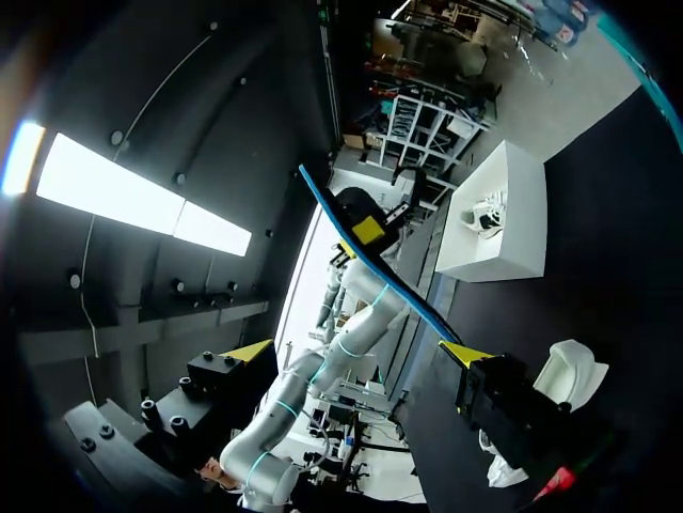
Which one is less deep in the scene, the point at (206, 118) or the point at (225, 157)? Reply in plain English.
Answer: The point at (206, 118) is nearer the lens.
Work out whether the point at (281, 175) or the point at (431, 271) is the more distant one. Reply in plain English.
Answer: The point at (281, 175) is deeper.
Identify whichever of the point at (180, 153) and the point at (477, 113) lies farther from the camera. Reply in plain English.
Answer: My answer is the point at (477, 113).
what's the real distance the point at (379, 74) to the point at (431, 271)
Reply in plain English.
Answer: Estimated: 2.93 metres.
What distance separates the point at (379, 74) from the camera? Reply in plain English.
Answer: Its depth is about 2.33 metres.
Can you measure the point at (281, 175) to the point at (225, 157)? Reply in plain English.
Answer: The distance is about 1.81 metres.
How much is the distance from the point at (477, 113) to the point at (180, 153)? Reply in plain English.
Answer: Approximately 3.71 metres.
